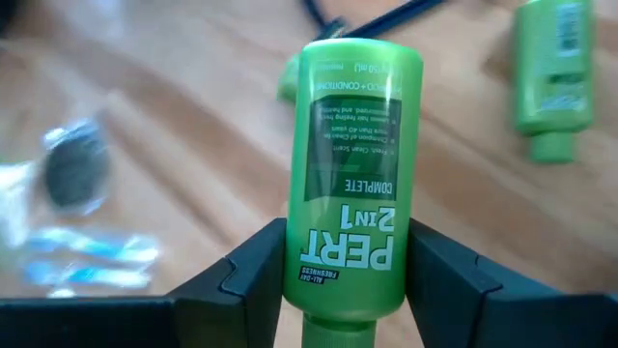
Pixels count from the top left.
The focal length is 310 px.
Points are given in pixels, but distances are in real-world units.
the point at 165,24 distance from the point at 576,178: 367 mm
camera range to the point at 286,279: 90 mm
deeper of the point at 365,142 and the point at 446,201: the point at 446,201
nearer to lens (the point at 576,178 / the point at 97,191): the point at 576,178
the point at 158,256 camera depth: 288 mm
